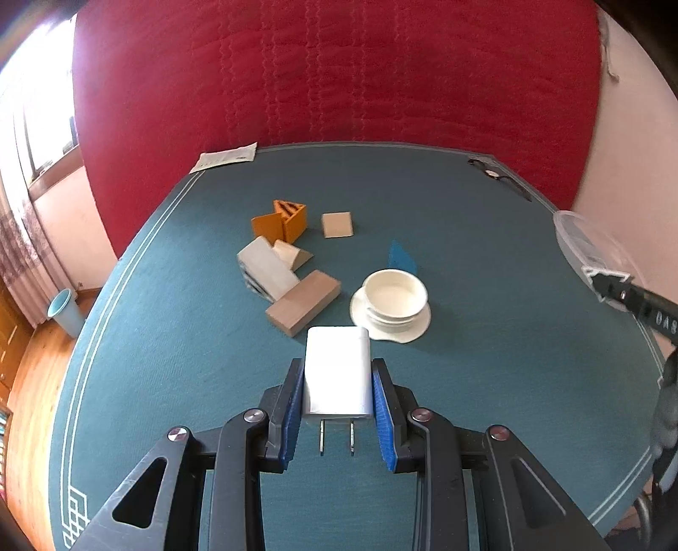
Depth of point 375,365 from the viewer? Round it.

11 centimeters

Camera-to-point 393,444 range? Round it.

7 centimeters

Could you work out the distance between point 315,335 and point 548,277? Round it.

30 centimeters

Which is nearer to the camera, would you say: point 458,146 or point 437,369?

point 437,369

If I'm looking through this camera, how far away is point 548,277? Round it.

25 centimeters

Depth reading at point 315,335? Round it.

12 centimeters

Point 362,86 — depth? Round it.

45 centimeters

